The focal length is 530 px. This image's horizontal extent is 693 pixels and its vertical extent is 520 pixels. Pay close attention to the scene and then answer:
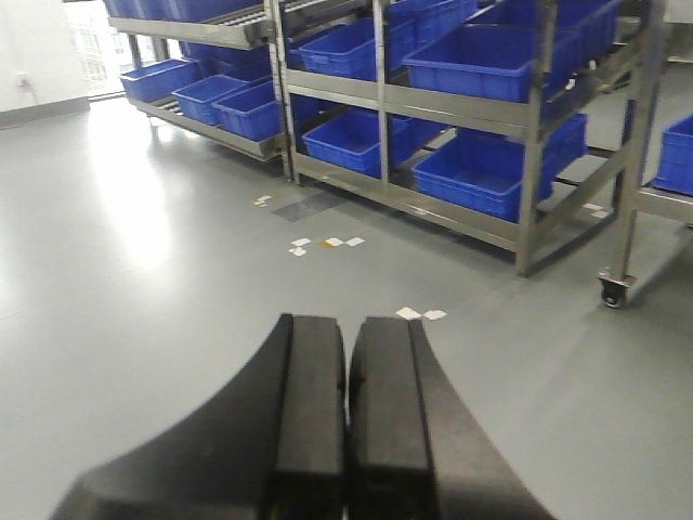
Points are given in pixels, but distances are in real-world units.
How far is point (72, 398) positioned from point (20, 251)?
3.365 feet

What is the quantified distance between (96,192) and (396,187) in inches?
61.29

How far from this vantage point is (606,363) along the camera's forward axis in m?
1.381

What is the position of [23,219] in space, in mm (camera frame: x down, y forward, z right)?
(-72, 2471, -1412)

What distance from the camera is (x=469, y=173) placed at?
2.154 m

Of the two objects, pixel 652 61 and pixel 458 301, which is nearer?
pixel 652 61

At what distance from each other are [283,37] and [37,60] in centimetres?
253.5

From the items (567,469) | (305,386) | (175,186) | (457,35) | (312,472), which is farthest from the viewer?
(175,186)

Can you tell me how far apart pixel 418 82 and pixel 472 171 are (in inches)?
18.96

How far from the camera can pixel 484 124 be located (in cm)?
173.1

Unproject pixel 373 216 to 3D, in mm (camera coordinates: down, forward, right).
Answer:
(-81, 2255, 175)

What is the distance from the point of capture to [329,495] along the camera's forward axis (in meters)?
0.074

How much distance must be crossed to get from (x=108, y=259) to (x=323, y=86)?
1.103m

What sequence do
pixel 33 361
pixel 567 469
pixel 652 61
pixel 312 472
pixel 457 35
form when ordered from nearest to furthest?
pixel 312 472, pixel 567 469, pixel 652 61, pixel 33 361, pixel 457 35

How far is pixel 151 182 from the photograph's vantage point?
2781 mm

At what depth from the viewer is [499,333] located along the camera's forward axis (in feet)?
4.967

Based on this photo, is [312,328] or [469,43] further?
[469,43]

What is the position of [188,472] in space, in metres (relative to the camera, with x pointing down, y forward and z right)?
(0.029, 0.067, -0.018)

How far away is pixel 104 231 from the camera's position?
2294mm

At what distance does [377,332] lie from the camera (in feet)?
0.358

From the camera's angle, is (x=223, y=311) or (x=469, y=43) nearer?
(x=223, y=311)

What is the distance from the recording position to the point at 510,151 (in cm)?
199.1

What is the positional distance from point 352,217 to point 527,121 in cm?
85.7
